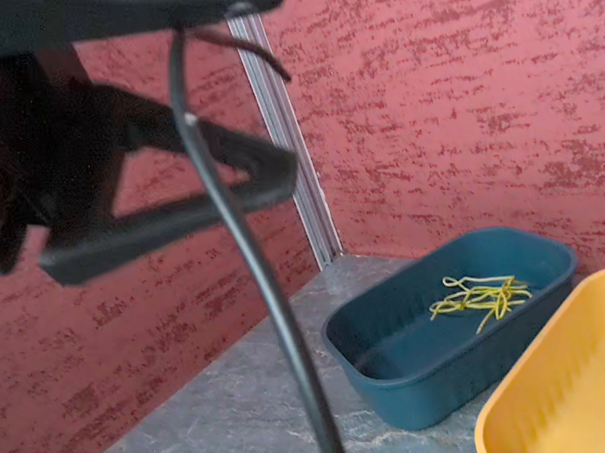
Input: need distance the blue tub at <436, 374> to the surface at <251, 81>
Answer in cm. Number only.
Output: 53.4
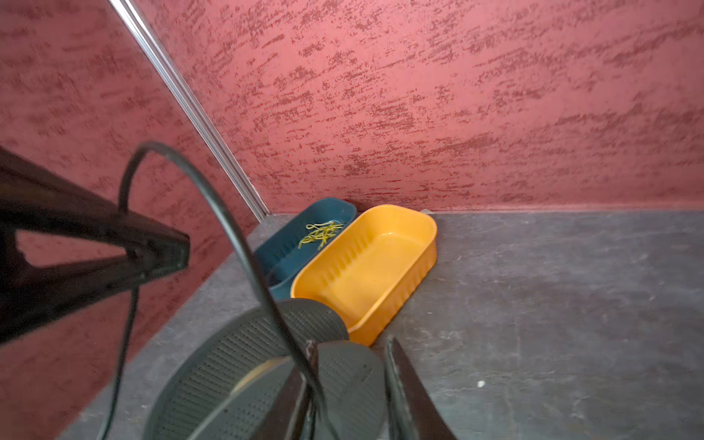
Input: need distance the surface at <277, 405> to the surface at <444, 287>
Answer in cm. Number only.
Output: 36.3
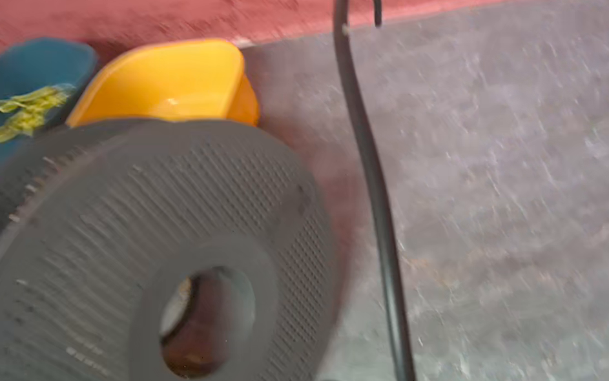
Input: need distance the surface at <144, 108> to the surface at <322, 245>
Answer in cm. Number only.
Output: 33.7
